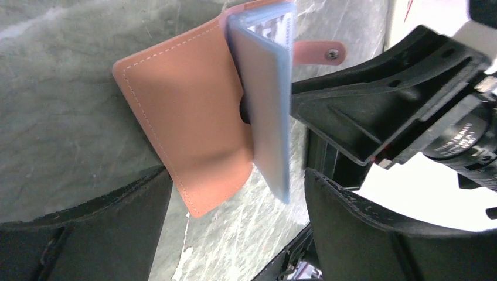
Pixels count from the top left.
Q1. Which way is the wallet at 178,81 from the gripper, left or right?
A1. Left

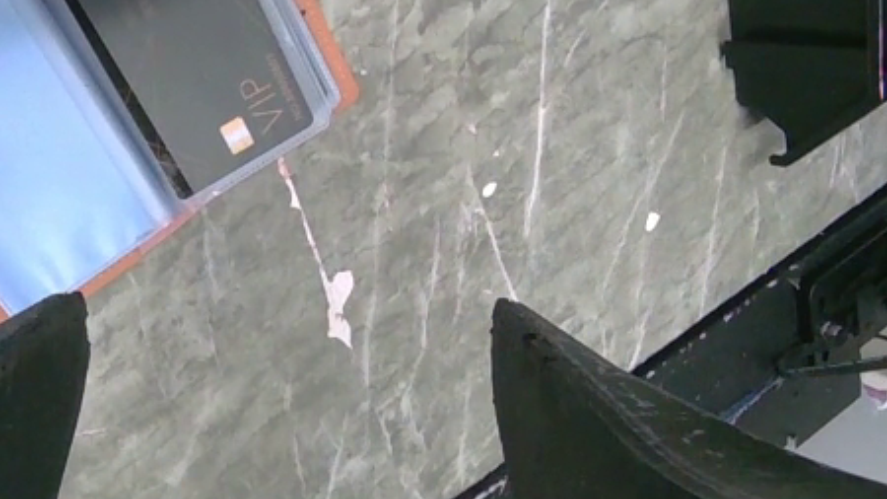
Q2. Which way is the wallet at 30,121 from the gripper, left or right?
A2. Left

